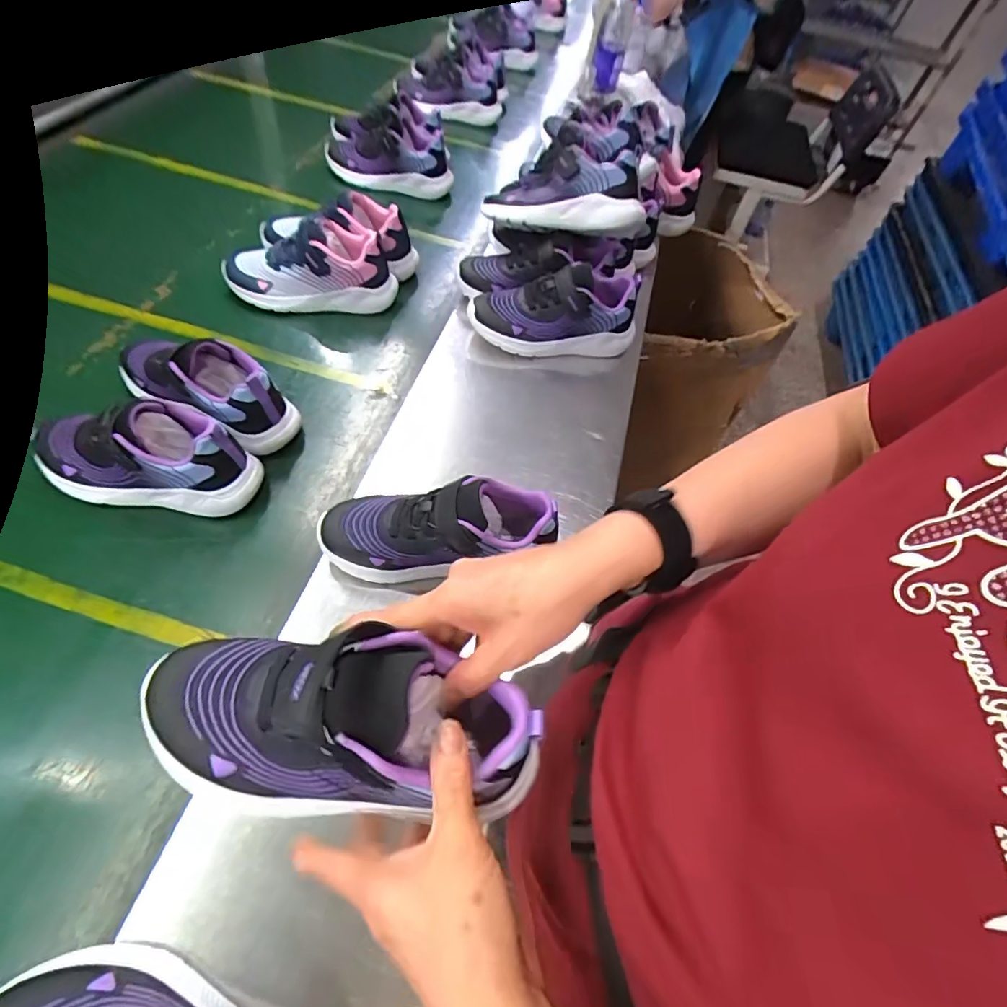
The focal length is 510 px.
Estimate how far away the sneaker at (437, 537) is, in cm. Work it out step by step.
Edge pixels: (322, 552), (556, 504)
Real size parallel to the image plane ≈ 22.2 cm
Size in the image = √((556 - 322)² + (552 - 504)²) = 239 px
Distance from the camera = focal length × real size / size in the image = 510 × 22.2 / 239 = 47.4 cm
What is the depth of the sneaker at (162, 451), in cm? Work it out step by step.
Edge pixels: (34, 441), (264, 468)
Real size parallel to the image plane ≈ 23.0 cm
Size in the image = √((264 - 34)² + (468 - 441)²) = 232 px
Distance from the camera = focal length × real size / size in the image = 510 × 23.0 / 232 = 50.6 cm
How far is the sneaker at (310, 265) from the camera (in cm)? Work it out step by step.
Edge pixels: (221, 270), (392, 272)
Real size parallel to the image plane ≈ 23.5 cm
Size in the image = √((392 - 221)² + (272 - 270)²) = 171 px
Distance from the camera = focal length × real size / size in the image = 510 × 23.5 / 171 = 70.1 cm
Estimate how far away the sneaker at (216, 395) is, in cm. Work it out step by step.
Edge pixels: (126, 348), (299, 433)
Real size parallel to the image plane ≈ 21.3 cm
Size in the image = √((299 - 126)² + (433 - 348)²) = 193 px
Distance from the camera = focal length × real size / size in the image = 510 × 21.3 / 193 = 56.3 cm
